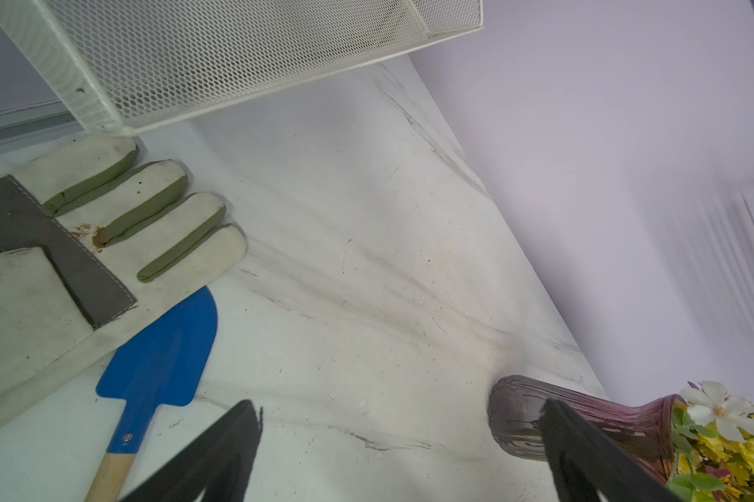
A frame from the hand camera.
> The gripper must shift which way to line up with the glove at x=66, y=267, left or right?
left
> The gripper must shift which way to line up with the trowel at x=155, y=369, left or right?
left
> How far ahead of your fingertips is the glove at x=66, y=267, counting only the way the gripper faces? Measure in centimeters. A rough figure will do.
13
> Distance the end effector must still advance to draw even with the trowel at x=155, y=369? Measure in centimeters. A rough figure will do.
11
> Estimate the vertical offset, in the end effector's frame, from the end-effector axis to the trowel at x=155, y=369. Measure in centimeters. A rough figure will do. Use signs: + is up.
-10
